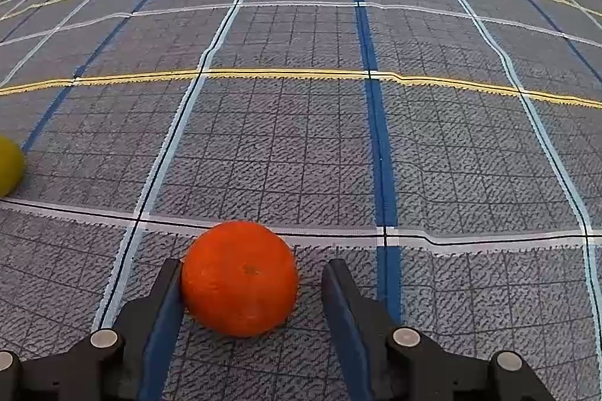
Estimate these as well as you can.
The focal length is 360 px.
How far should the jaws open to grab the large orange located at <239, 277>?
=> 0.036 metres
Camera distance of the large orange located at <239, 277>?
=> 0.101 metres
